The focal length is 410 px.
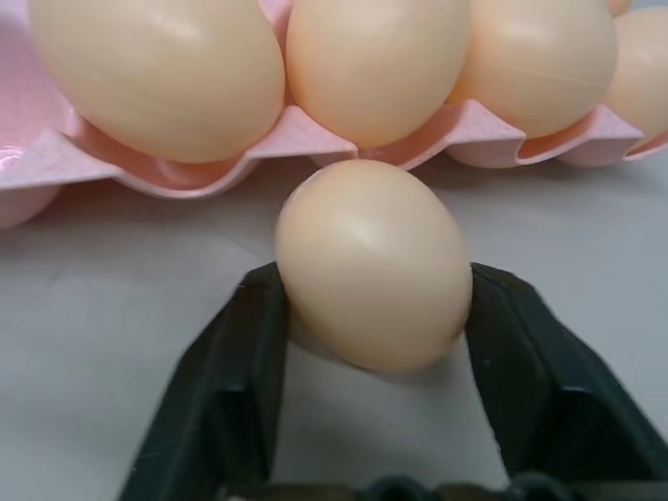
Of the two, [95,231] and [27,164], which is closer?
[27,164]

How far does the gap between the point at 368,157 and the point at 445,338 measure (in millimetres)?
45

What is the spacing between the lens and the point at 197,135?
0.074 m

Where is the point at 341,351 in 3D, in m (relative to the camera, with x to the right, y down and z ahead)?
(0.002, 0.021, 0.087)

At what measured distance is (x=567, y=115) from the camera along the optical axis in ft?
0.326

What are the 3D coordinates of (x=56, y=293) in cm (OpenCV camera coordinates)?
(-6.2, 0.9, 9.2)

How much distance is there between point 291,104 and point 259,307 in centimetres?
4.3

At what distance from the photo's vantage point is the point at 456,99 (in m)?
0.101

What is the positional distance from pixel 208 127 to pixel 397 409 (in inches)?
2.75

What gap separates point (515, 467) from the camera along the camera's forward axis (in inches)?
2.75

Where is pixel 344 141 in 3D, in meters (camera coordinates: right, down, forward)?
(0.002, -0.023, 0.086)

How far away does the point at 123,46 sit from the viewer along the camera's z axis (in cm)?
6.5

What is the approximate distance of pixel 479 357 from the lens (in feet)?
0.272

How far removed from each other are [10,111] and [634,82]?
6.24 inches

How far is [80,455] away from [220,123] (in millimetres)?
68

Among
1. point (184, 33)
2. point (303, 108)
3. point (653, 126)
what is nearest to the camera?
point (184, 33)

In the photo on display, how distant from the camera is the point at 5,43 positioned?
0.276 feet

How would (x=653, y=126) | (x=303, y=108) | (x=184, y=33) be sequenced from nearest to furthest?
(x=184, y=33) < (x=303, y=108) < (x=653, y=126)

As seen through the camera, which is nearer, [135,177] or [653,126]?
[135,177]

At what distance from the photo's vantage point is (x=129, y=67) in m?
0.066

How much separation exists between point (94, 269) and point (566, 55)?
0.396ft

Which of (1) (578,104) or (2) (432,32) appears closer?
(2) (432,32)

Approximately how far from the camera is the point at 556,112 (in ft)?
0.322
